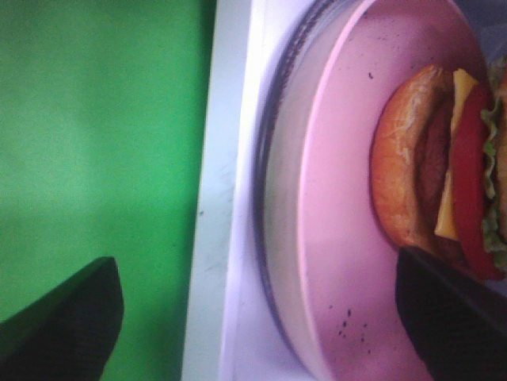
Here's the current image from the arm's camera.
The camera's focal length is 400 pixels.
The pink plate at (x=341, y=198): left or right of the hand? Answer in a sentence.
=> I'm going with right.
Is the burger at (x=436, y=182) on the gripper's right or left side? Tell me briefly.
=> Easy: right.
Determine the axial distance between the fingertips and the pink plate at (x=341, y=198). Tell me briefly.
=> Still 7.4cm.
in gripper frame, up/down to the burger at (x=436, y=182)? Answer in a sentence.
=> I'd say 0.4cm up.
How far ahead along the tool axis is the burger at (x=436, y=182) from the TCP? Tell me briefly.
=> About 6.8cm, forward only.
